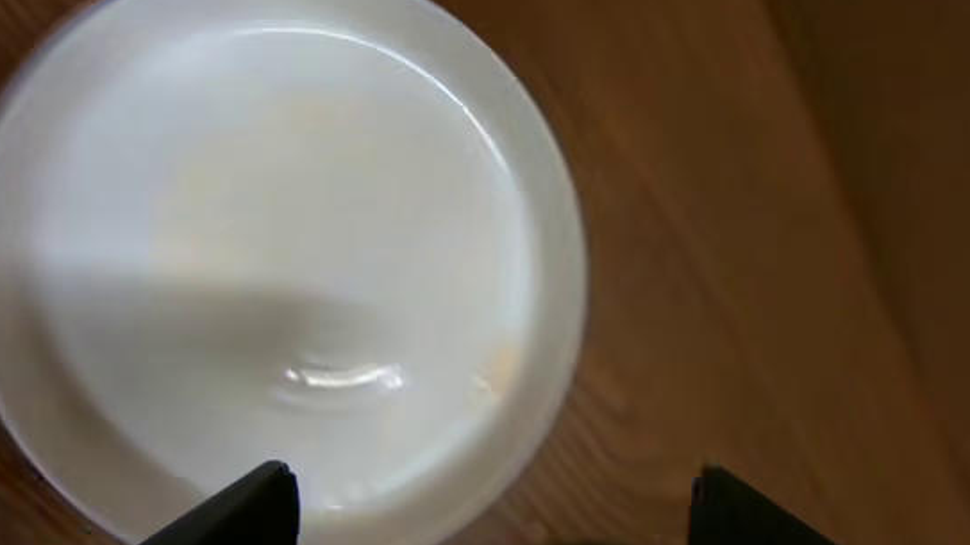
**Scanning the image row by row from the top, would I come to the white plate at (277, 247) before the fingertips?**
yes

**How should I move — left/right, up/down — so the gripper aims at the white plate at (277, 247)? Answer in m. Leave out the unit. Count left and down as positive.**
(0.070, 0.000)

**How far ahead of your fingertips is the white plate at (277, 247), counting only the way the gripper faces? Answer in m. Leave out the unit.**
0.105

